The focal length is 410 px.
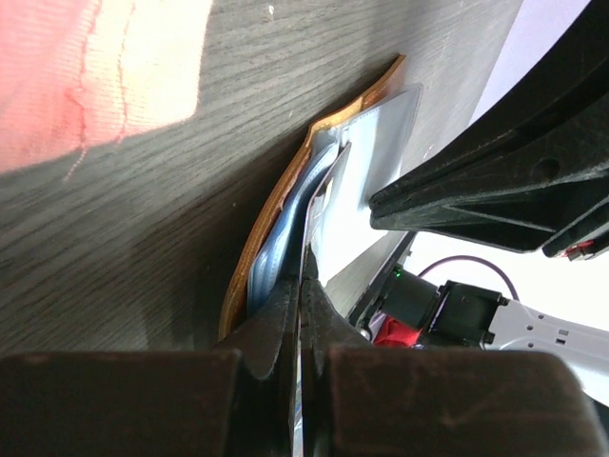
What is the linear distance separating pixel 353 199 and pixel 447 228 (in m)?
0.05

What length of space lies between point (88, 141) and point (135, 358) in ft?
0.14

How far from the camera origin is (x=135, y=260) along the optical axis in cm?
9.4

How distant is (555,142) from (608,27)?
0.121 feet

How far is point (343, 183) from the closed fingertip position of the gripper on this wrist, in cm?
4.9

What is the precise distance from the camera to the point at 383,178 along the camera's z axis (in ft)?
0.71

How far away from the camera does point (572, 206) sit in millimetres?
163

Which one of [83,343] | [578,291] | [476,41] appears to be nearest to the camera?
[83,343]

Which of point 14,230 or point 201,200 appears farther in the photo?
point 201,200

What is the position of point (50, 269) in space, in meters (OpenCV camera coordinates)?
(-0.046, 0.008, 0.074)

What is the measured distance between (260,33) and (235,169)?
0.116 feet

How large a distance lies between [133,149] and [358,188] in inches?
4.95

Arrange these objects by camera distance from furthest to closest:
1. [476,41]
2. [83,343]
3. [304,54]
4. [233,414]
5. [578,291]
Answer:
[578,291]
[476,41]
[304,54]
[83,343]
[233,414]

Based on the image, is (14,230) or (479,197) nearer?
(14,230)

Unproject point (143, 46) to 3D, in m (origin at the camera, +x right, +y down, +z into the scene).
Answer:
(-0.025, -0.028, 0.063)

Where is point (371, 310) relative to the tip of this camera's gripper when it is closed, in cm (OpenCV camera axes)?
(8.4, 8.1, 34.8)

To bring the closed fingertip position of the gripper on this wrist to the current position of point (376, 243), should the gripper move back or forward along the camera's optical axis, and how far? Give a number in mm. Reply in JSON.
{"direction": "forward", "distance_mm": 241}

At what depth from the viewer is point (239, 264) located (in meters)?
0.12

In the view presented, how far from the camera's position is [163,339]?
0.12m

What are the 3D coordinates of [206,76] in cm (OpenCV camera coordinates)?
(-2.1, -3.2, 8.7)

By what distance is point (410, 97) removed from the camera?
0.22m

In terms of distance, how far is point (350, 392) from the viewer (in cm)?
3.2

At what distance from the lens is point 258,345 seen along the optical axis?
0.08 meters

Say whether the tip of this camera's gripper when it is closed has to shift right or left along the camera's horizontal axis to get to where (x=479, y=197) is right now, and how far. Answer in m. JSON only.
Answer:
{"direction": "right", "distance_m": 0.072}

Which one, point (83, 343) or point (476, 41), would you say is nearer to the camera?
point (83, 343)

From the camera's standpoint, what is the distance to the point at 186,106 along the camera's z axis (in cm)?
7.5
